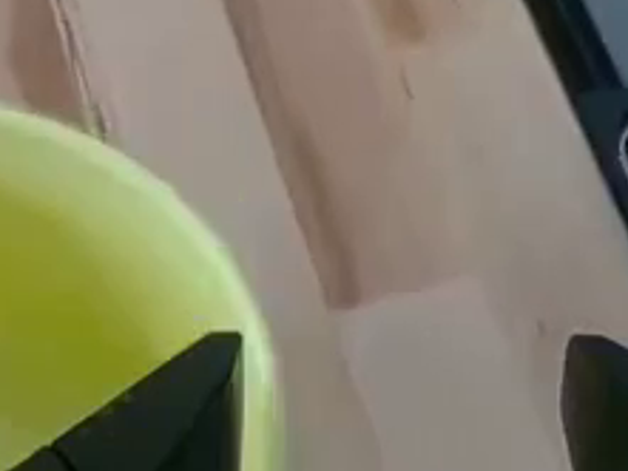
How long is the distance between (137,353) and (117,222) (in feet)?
0.089

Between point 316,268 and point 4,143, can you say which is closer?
point 4,143

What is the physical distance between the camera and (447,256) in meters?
0.238

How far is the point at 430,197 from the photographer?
0.243 metres

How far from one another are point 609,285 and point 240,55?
0.117 meters

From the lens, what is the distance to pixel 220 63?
9.38 inches

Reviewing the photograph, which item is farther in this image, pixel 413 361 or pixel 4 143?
pixel 413 361

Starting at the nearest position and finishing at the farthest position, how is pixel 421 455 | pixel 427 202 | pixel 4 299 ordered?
pixel 4 299
pixel 421 455
pixel 427 202

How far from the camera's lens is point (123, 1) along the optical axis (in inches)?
9.33

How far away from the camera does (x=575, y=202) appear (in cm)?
25.7

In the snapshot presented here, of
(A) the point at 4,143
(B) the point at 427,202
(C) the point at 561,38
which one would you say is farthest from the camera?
(C) the point at 561,38

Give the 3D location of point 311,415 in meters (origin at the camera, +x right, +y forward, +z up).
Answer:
(-0.001, 0.212, -0.041)

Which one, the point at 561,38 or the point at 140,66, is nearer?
the point at 140,66

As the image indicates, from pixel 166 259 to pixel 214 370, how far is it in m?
0.033

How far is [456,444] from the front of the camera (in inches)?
8.65

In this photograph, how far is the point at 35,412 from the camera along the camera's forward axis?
172 mm

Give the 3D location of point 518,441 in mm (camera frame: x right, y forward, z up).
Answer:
(50, 225, -50)

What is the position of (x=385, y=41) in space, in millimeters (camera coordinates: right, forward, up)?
(20, 257, 55)

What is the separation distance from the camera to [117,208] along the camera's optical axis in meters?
0.122

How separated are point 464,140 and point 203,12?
7.9cm

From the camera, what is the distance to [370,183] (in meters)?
0.239

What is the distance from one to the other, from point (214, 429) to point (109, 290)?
0.055m

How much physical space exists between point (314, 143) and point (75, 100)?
60 mm
